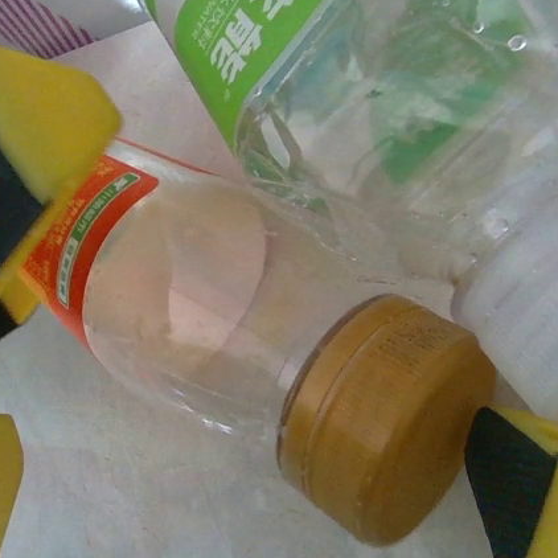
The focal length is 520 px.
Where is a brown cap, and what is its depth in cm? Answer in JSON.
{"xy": [393, 386], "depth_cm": 8.2}
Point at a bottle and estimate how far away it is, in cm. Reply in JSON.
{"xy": [199, 292], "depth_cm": 11.2}
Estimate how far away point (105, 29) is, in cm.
29.5
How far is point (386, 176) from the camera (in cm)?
8.5
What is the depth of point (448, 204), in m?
0.079
